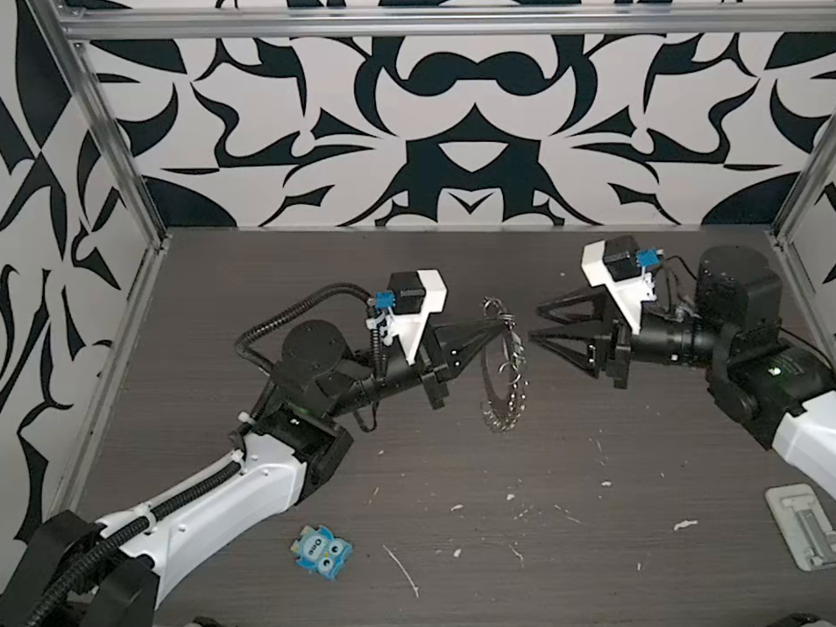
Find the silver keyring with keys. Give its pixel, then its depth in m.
(538, 430), 0.973 m
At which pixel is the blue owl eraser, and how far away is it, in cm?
(319, 549), 85.0 cm
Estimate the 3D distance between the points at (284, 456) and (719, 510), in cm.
61.5
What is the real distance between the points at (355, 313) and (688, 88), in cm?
74.0
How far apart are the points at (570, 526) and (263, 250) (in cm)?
73.9
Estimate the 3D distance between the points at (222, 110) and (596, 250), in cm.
72.6
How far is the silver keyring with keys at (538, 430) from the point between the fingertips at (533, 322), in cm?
33.4
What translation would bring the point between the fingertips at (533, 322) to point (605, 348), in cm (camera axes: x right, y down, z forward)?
6.0, 2.3, -5.9
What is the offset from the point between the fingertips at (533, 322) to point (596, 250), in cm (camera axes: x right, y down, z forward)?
4.7, -6.9, -8.0
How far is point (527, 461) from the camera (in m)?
0.95
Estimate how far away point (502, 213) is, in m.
1.25
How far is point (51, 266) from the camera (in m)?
0.96
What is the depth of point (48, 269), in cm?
95.4
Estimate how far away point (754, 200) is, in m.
1.22
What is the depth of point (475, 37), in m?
0.99
